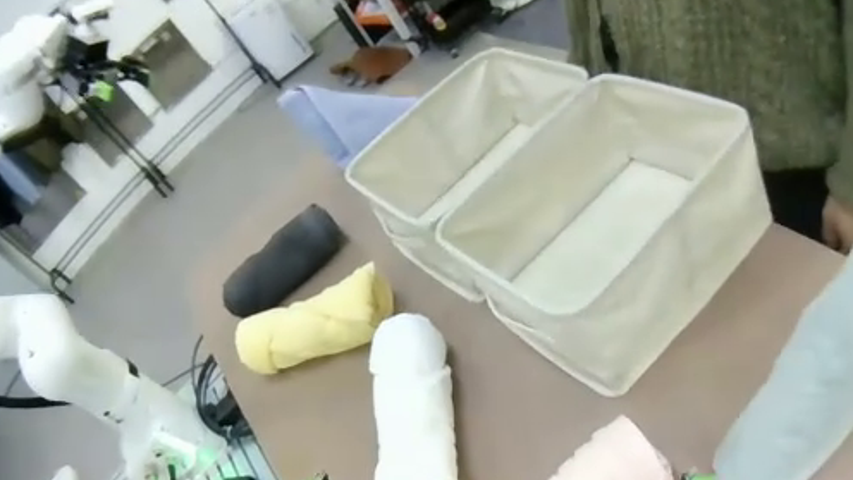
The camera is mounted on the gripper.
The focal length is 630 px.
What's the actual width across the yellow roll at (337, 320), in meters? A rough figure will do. about 0.08 m
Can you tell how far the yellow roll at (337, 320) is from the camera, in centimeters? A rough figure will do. about 75 cm
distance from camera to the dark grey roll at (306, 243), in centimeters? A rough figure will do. about 89 cm
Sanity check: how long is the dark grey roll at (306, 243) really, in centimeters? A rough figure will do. about 21 cm
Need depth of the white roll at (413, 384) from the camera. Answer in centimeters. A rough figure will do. about 63 cm
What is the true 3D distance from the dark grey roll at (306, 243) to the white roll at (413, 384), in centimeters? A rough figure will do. about 37 cm
